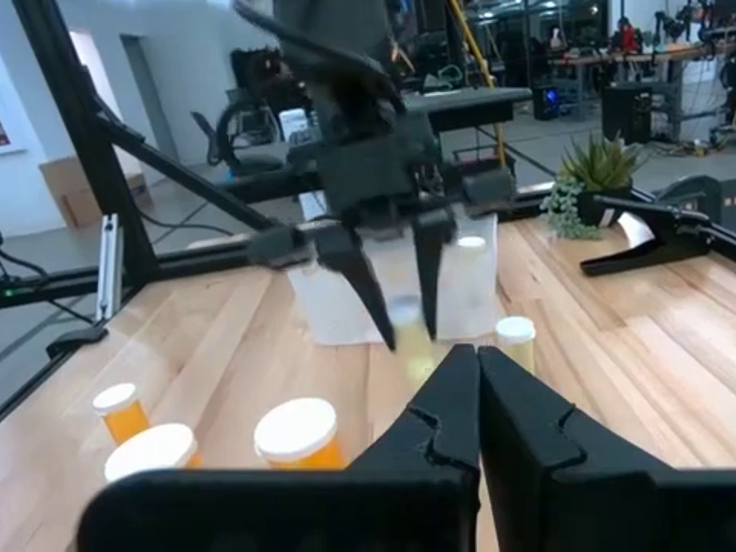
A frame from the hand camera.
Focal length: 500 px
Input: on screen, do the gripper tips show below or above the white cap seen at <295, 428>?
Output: The gripper tips appear above the white cap seen at <295, 428> in the photo.
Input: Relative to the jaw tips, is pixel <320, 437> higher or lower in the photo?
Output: Pixel <320, 437> is lower in the photo.
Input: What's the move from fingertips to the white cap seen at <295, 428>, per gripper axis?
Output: 3.4 inches to the left, 4.6 inches down and 5.1 inches forward from the fingertips.
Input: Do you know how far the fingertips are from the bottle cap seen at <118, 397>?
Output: That's about 12.6 inches.
